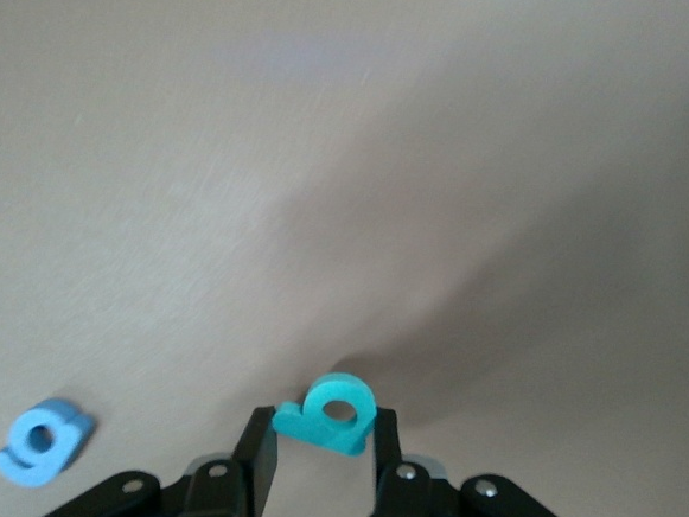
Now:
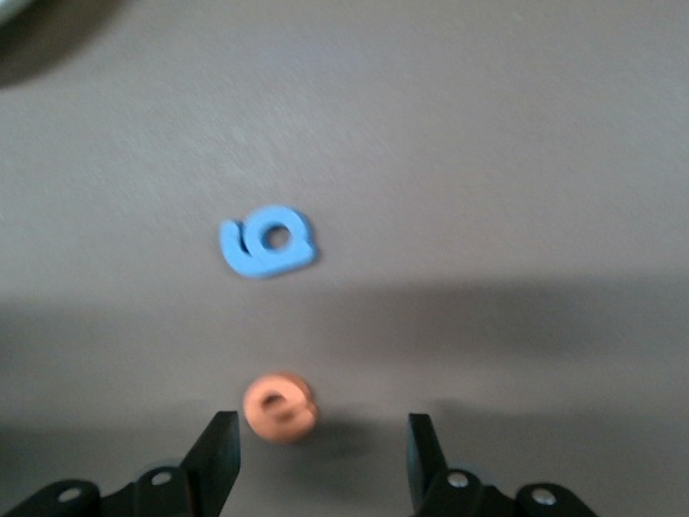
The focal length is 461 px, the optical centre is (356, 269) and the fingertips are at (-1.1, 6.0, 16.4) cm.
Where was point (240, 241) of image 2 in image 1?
[16, 462]
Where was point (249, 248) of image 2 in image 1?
[29, 461]
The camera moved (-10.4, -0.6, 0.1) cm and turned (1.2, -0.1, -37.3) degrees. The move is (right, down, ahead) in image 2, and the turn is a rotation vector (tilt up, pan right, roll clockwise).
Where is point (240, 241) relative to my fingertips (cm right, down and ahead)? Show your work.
In image 1: (16, 462)
Lens distortion: small
Corrected for the turn = (16, 462) rotated by (-1.2, 0.1, 37.3) degrees = (-35, 226)
Shift in x = -35 - 240 = -275 px
Pixels from centre = -35 - 356 = -391 px
Depth = (focal length * move right - pixels from centre * move ahead) / shift = (461 * (-10.4) - (-391) * 0.1) / (-275) = (-4794.4 - (-39.1)) / (-275) = -4755.3 / (-275) = 17.3 cm
Right of the camera = (x - centre x) * depth / focal length = (240 - 356) * 17.3 / 461 = -4.4 cm
Down from the camera = (y - centre y) * depth / focal length = (241 - 269) * 17.3 / 461 = -1.1 cm
From the fingertips = (right, down, depth) - fingertips = (-4.4, -1.1, 17.3) - (-1.1, 6.0, 16.4) = (-3.3, -7.1, 0.9) cm
Would the fingertips close on that exact spot? no
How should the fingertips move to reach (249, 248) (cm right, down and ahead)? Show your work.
In image 1: (29, 461)
Lens distortion: small
Corrected for the turn = (29, 461) rotated by (-1.2, 0.1, 37.3) degrees = (-24, 233)
Shift in x = -24 - 249 = -273 px
Pixels from centre = -24 - 356 = -380 px
Depth = (focal length * move right - pixels from centre * move ahead) / shift = (461 * (-10.4) - (-380) * 0.1) / (-273) = (-4794.4 - (-38)) / (-273) = -4756.4 / (-273) = 17.4 cm
Right of the camera = (x - centre x) * depth / focal length = (249 - 356) * 17.4 / 461 = -4.0 cm
Down from the camera = (y - centre y) * depth / focal length = (248 - 269) * 17.4 / 461 = -0.8 cm
From the fingertips = (right, down, depth) - fingertips = (-4.0, -0.8, 17.4) - (-1.1, 6.0, 16.4) = (-2.9, -6.8, 1.0) cm
Would the fingertips close on that exact spot? no
